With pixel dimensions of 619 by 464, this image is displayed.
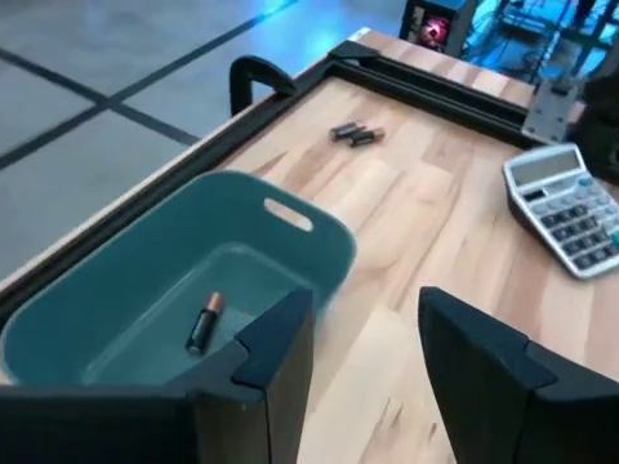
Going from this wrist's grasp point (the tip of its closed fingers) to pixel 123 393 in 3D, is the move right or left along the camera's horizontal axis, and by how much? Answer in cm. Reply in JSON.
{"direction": "left", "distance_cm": 3.1}

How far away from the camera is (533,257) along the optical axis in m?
0.42

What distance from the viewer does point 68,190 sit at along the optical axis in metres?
1.64

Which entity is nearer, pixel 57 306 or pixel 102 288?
pixel 57 306

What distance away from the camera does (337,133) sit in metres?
0.52

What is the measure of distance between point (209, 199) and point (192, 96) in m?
1.96

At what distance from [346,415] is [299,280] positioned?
120 millimetres

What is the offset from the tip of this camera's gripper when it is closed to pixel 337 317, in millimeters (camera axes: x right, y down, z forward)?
(8, 53, 247)

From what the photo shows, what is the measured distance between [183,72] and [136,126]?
516mm

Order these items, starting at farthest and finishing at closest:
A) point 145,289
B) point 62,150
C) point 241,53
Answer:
point 241,53 → point 62,150 → point 145,289

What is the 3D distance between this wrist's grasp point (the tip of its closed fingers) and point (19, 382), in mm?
216

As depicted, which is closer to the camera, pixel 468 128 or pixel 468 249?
pixel 468 249

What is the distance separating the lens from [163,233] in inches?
12.92

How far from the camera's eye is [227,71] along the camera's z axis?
2.31 meters

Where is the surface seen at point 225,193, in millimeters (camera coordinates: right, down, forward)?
(-70, -32, 355)

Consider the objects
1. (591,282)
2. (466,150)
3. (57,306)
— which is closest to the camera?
(57,306)

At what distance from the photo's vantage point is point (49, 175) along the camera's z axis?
168.4 cm

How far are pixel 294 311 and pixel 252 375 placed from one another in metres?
0.03

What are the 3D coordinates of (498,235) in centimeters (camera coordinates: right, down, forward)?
(20.1, 0.3, 43.3)

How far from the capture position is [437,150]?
1.728ft

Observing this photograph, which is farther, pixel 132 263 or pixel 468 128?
pixel 468 128

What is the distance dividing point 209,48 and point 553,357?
2.72 m

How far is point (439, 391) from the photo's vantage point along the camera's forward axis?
3.46 inches

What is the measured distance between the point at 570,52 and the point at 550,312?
2710mm

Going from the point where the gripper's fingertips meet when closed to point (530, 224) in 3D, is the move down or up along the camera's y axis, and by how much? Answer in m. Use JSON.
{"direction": "up", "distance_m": 0.028}

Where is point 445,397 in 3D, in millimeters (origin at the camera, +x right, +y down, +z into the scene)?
(28, 34, 85)

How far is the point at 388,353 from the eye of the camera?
0.34m
